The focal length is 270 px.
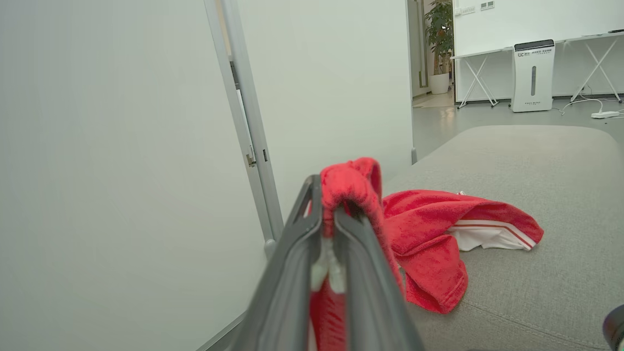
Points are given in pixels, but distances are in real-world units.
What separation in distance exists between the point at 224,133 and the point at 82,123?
277 millimetres

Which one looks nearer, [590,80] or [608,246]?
[608,246]

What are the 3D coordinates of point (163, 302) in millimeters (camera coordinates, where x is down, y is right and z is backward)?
(285, -331, -607)

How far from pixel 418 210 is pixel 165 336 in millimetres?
622

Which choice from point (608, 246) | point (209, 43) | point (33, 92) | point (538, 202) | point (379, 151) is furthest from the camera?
point (379, 151)

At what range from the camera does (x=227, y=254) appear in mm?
711

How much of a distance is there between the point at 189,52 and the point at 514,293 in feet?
2.401

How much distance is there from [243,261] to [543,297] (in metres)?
0.643

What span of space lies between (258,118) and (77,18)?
0.406 m

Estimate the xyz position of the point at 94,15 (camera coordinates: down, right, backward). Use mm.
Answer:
(-285, -386, -462)

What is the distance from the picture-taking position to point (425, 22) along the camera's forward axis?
4202mm

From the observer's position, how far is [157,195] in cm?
57.7

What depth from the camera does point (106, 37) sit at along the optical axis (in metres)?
0.480

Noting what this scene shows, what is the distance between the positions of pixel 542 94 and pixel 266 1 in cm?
318.3

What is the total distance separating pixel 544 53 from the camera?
98.04 inches

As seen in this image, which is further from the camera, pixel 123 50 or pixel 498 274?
pixel 123 50

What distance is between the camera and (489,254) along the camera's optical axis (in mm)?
408

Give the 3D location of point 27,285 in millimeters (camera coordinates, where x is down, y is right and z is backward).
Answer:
(186, -478, -440)

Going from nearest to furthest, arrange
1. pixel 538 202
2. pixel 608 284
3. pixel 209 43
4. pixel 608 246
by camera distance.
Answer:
pixel 608 284 → pixel 608 246 → pixel 538 202 → pixel 209 43

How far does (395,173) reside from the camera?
51.15 inches

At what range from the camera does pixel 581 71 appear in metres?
2.575

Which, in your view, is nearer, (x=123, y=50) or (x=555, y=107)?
(x=123, y=50)

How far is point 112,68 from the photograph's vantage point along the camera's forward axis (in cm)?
49.5
